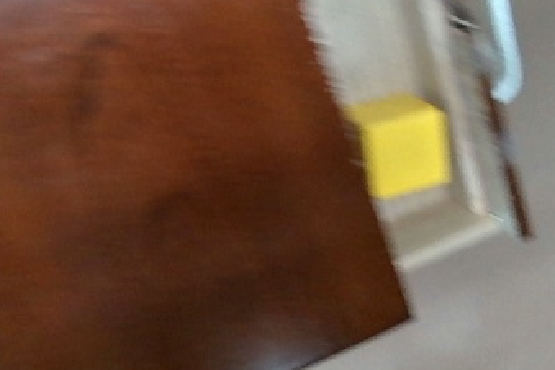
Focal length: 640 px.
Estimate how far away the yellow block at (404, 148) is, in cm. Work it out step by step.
Actual size ≈ 6.2 cm
Endpoints: (392, 97), (415, 191)
Size in pixels = sqrt((415 - 392)^2 + (191 - 97)^2) = 97 px
Depth = focal length * actual size / size in pixels = 640 * 6.2 / 97 = 40.9 cm
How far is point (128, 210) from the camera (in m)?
0.330
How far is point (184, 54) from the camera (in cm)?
30.6
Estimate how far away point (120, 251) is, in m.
0.338
